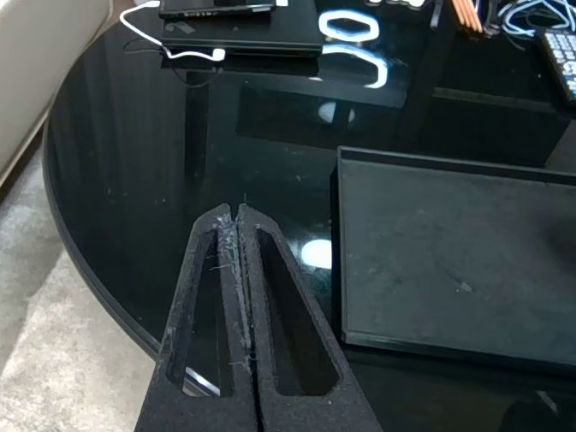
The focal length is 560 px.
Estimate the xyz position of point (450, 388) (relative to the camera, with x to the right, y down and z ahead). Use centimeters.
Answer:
(12.0, 13.2, 43.7)

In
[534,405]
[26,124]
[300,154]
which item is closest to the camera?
[534,405]

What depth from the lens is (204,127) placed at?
65.6cm

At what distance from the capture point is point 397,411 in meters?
0.413

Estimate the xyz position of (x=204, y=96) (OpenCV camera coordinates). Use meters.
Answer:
(-0.106, -0.149, 0.704)

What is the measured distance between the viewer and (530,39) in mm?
928

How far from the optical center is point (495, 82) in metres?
0.819

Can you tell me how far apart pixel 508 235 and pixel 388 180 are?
125 mm

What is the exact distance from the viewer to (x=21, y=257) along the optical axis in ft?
3.347

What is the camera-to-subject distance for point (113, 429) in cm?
79.9

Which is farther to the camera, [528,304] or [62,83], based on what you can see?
[62,83]

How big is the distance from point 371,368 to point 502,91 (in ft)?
1.666

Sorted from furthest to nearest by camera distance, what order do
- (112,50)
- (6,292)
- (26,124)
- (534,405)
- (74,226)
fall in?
(26,124), (6,292), (112,50), (74,226), (534,405)

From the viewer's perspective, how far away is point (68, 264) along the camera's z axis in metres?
1.031

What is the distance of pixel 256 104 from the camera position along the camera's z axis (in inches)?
27.80

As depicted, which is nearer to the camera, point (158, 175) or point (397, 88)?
point (158, 175)

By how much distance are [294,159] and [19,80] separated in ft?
2.189

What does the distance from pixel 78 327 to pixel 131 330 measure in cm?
57.4

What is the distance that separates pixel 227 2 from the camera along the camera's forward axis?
84.5cm

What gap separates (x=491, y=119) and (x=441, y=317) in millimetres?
353

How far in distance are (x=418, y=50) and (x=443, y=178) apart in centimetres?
31.6

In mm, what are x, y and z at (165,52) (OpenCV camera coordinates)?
(-172, -227, 776)

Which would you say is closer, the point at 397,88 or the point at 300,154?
the point at 300,154
